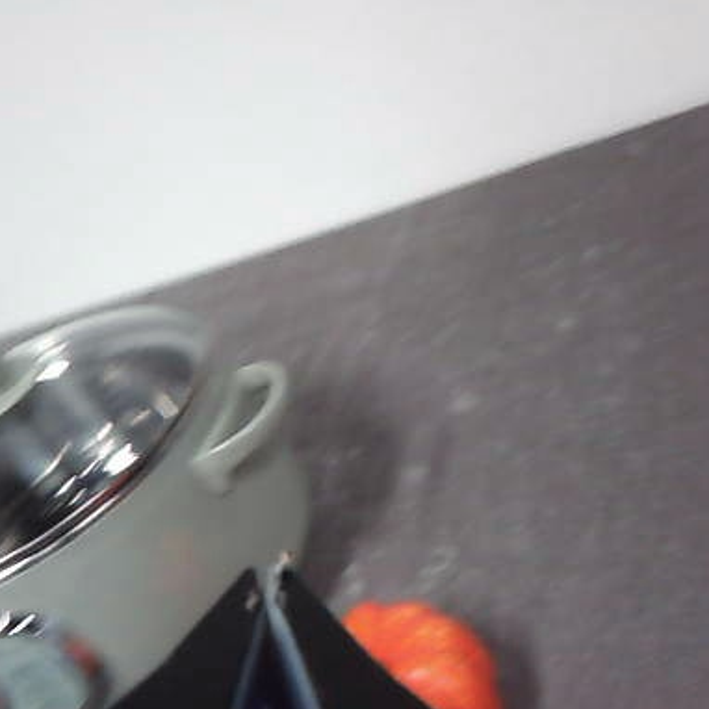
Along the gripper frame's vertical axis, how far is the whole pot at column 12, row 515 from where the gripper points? In the gripper frame, the vertical correction needed to align with the whole pot at column 12, row 515 is 14 centimeters down.
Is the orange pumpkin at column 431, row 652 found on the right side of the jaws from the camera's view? Yes
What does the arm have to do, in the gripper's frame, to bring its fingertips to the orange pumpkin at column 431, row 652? Move the gripper 7 centimeters right, 13 centimeters down and 16 centimeters forward.
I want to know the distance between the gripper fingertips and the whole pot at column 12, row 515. The gap is 35 centimeters.
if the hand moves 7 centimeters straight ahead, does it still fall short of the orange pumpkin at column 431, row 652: Yes
